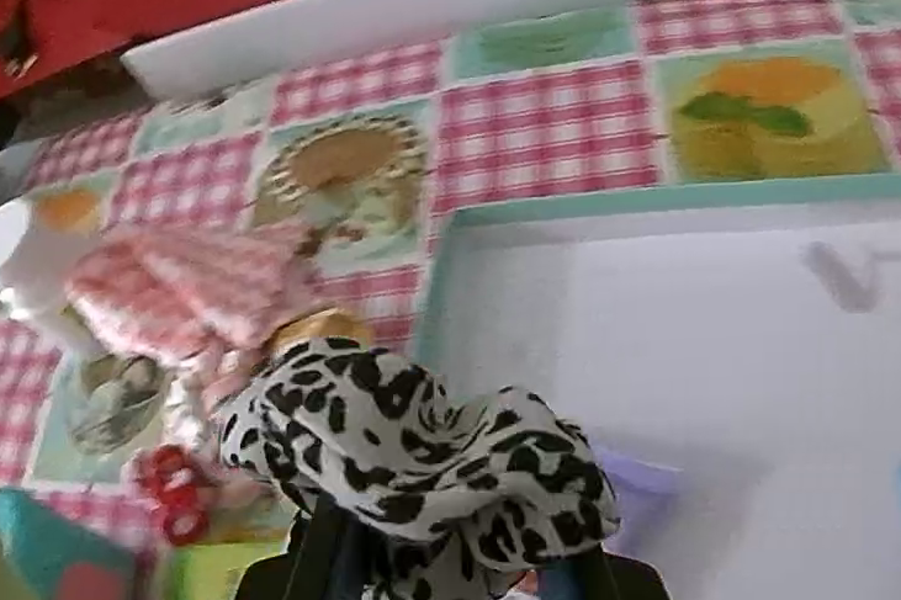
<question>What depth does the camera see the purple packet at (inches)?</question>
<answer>roughly 10.2 inches</answer>
